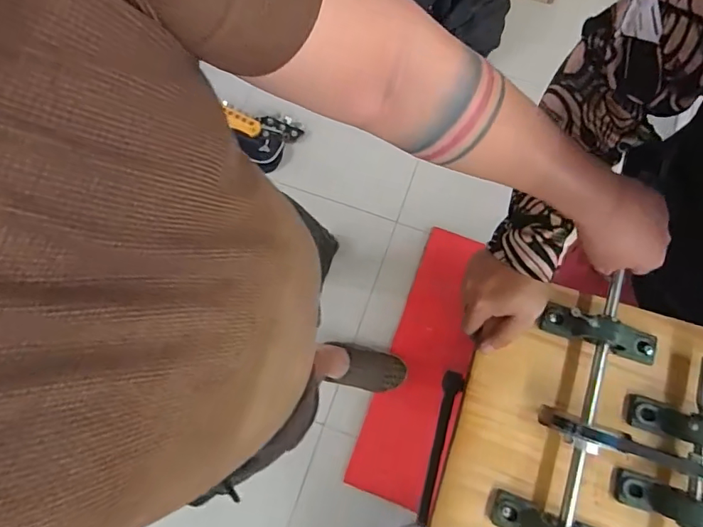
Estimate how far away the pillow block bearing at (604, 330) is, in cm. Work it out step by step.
Endpoints: (543, 312), (656, 350)
Real span: about 12.6 cm
Span in the image = sqrt((656 - 543)^2 + (350 - 312)^2) = 119 px
Focal length: about 500 px
Depth = focal length * real span / span in the image = 500 * 12.6 / 119 = 52.9 cm
